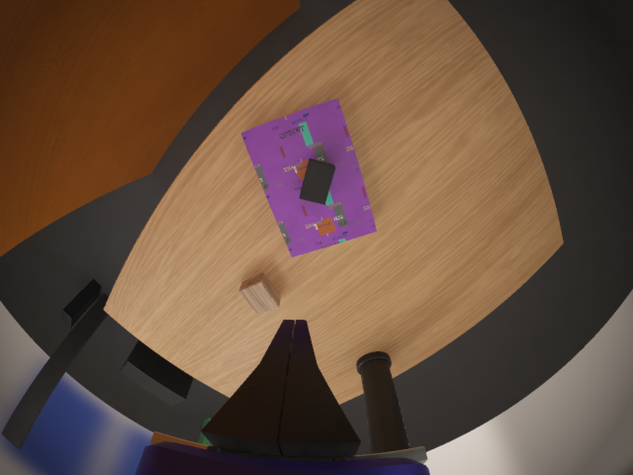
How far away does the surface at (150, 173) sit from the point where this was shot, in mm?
1109 mm

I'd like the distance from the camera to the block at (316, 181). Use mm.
354 mm

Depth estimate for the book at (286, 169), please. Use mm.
376 mm

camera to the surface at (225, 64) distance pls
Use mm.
840 mm

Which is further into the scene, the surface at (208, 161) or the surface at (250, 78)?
The surface at (250, 78)

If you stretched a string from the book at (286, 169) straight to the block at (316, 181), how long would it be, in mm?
56 mm

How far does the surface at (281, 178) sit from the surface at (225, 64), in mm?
827 mm

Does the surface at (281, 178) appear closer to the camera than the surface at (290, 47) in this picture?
Yes

